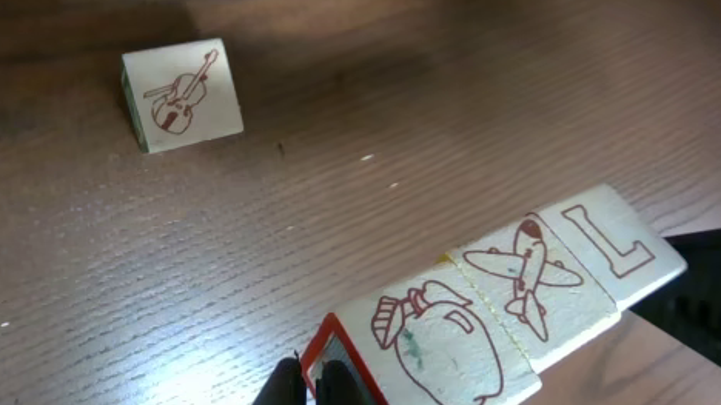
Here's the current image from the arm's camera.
the spot at pixel (549, 350) further than 7 in from cam
No
Find a violin cube. Give the pixel, then the depth in inches. (Use "null" if it's out of view.)
(182, 94), 6 in
